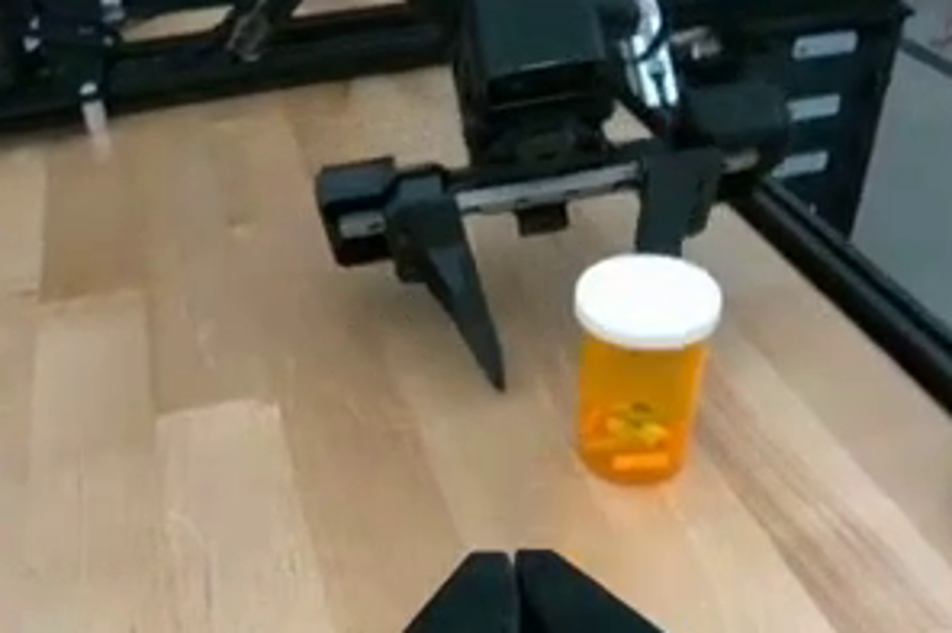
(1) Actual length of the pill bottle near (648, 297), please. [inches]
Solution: 3.0 in
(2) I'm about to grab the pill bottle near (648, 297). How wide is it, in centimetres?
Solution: 3.9 cm
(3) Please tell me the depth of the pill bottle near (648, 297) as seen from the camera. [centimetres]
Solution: 32.9 cm
